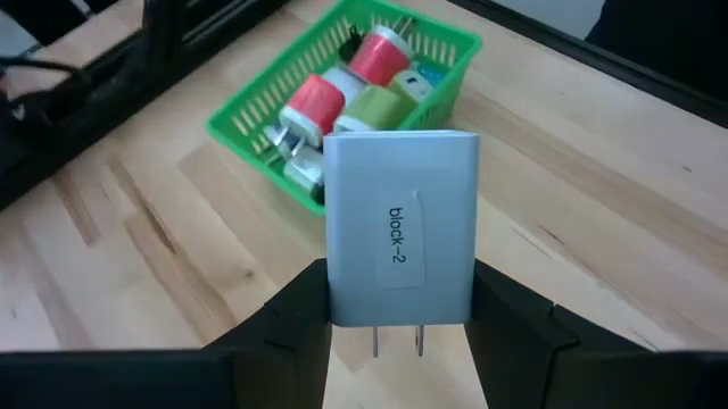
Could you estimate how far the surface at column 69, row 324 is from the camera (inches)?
9.6

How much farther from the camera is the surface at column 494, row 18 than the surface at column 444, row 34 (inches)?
2.5

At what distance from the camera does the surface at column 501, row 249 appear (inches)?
8.5

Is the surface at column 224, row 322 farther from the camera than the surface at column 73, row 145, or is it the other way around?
surface at column 73, row 145

